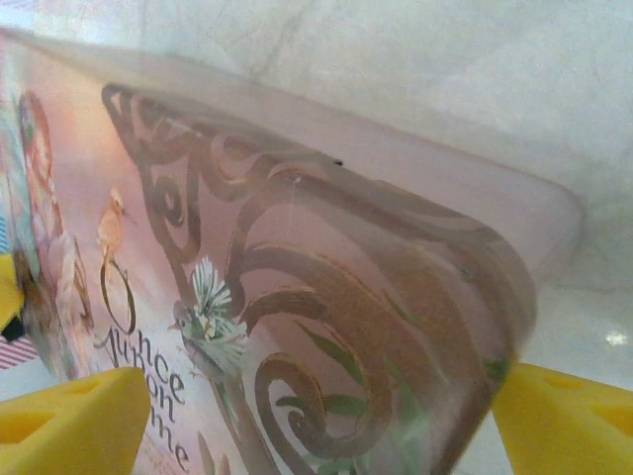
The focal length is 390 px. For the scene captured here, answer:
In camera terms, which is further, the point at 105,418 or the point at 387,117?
the point at 387,117

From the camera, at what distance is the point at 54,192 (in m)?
0.153

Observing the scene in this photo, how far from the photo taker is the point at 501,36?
113 mm

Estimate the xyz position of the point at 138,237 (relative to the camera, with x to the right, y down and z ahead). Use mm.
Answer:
(-51, 0, 114)

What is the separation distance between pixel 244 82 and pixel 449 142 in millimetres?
105

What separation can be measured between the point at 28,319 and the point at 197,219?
18.4cm

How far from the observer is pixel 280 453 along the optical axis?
91 mm

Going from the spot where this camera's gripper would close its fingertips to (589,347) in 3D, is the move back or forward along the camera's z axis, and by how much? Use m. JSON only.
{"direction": "forward", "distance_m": 0.023}

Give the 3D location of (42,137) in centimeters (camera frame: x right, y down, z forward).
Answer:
(-10.5, -4.0, 15.0)

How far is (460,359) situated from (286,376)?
3.6 cm

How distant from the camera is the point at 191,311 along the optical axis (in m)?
0.103

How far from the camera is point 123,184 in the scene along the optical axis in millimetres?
114

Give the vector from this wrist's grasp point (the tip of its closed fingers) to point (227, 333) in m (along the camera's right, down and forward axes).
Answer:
(-0.022, -0.012, 0.002)

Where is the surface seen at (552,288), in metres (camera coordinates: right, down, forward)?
(0.074, 0.015, 0.119)

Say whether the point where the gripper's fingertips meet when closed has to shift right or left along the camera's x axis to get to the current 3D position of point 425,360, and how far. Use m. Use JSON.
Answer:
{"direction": "right", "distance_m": 0.019}

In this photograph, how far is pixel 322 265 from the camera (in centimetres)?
7.5

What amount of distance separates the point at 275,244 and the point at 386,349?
30mm

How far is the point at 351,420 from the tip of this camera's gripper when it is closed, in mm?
18

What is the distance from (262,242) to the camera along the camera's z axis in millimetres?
83

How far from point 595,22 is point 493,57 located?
0.082 feet

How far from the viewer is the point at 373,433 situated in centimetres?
7.4

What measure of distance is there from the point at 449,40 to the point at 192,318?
0.377ft

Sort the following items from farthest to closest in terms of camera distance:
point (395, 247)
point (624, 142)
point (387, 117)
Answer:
point (387, 117)
point (624, 142)
point (395, 247)

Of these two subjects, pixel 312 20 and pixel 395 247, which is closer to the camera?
pixel 395 247

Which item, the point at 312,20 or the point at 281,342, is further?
the point at 312,20

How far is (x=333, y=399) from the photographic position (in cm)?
7.8

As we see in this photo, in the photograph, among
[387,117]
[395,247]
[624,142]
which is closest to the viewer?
[395,247]
